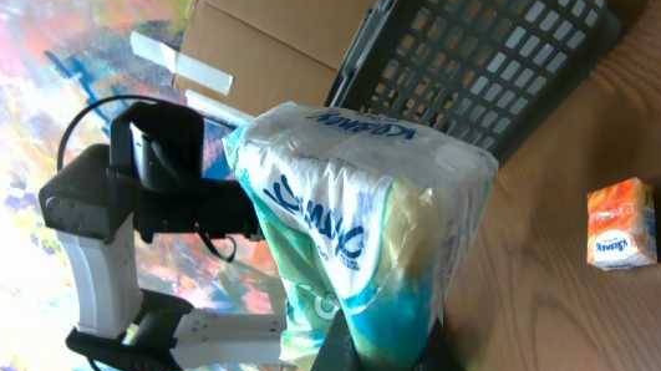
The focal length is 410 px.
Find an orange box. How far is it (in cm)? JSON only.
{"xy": [623, 248], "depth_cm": 33.7}
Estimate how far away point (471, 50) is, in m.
0.499
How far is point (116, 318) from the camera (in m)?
0.466
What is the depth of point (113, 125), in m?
0.332
